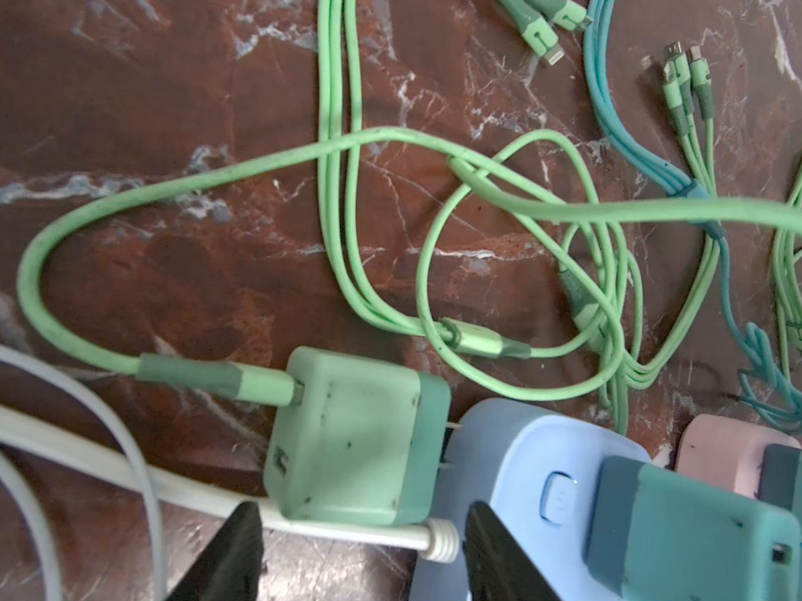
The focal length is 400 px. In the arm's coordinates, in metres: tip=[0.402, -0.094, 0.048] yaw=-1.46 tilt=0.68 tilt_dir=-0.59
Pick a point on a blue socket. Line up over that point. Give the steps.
Blue socket: at (525, 455)
Going straight down, the gripper lands at: (338, 505)
Error right in the picture ≈ 0.065 m
Error up in the picture ≈ 0.003 m
Picture right, in the arm's axes = (cos(yaw), sin(yaw)) = (cos(-1.46), sin(-1.46)) = (0.111, -0.994)
Picture up, in the arm's axes = (-sin(yaw), cos(yaw)) = (0.994, 0.111)
Move = error right · picture right + error up · picture up = 0.065 · (0.111, -0.994) + 0.003 · (0.994, 0.111) = (0.010, -0.064) m
Target = tip + move = (0.402, -0.094) + (0.010, -0.064) = (0.412, -0.158) m
Length of the move = √(0.010² + (-0.064)²) = 0.065 m
Lined up before the move (within 0.02 m)? 0.065 ≥ 0.02, so no
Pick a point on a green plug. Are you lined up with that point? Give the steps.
Green plug: at (352, 436)
Going straight down, the gripper lands at: (338, 505)
Error right in the picture ≈ 0.004 m
Error up in the picture ≈ 0.017 m
Picture right, in the arm's axes = (cos(yaw), sin(yaw)) = (cos(-1.46), sin(-1.46)) = (0.111, -0.994)
Picture up, in the arm's axes = (-sin(yaw), cos(yaw)) = (0.994, 0.111)
Move = error right · picture right + error up · picture up = 0.004 · (0.111, -0.994) + 0.017 · (0.994, 0.111) = (0.017, -0.002) m
Target = tip + move = (0.402, -0.094) + (0.017, -0.002) = (0.419, -0.096) m
Length of the move = √(0.017² + (-0.002)²) = 0.017 m
Lined up (within 0.02 m)? 0.017 < 0.02, so yes
